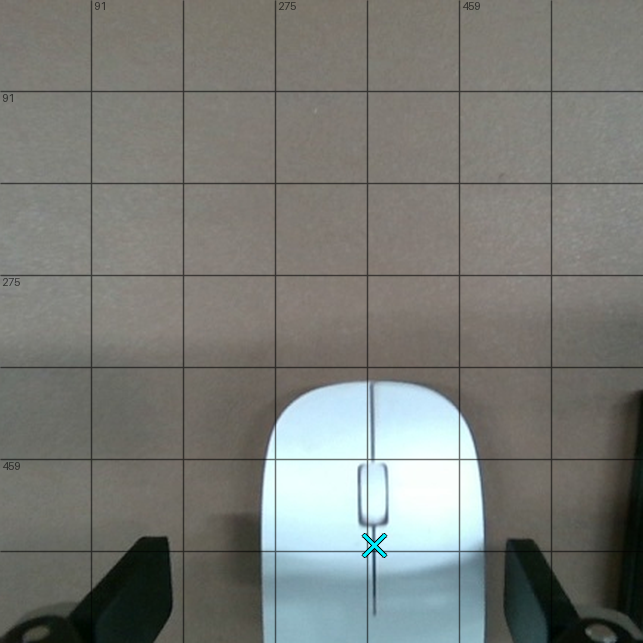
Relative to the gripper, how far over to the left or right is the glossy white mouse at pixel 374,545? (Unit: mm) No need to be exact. right by 11 mm
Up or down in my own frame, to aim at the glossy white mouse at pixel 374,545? up
